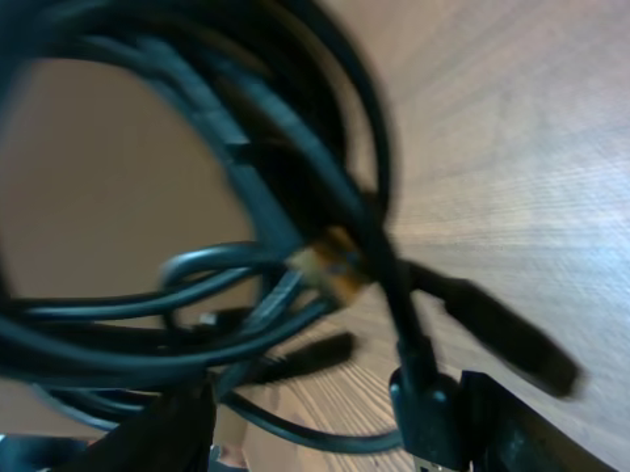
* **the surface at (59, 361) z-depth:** 0.09 metres.
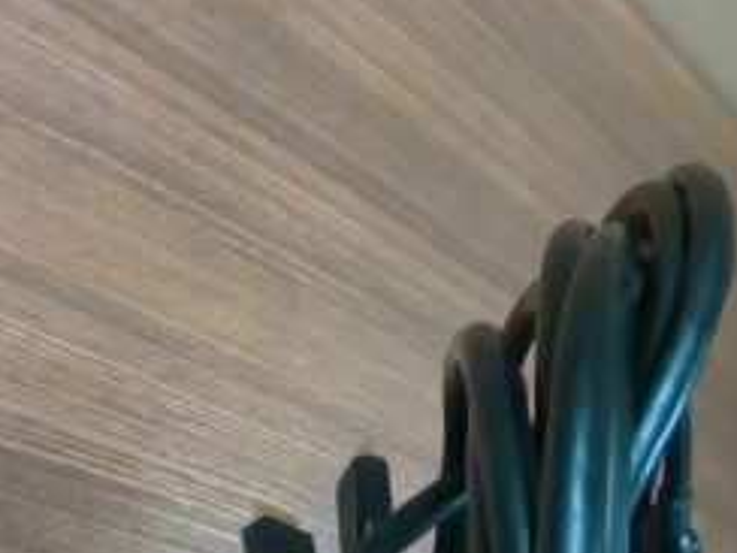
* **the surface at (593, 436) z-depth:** 0.09 metres.
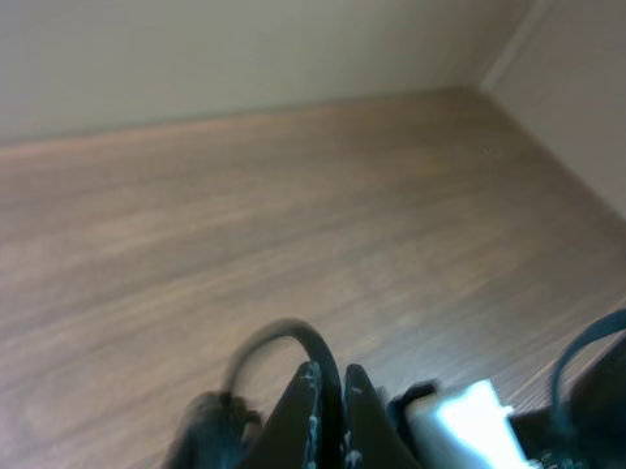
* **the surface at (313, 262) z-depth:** 0.49 metres.
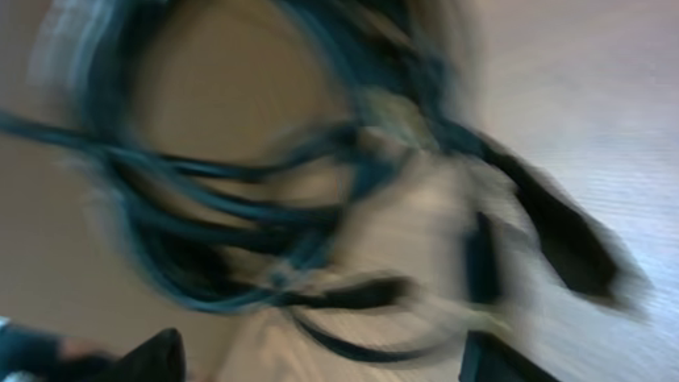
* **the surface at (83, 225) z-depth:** 0.72 metres.
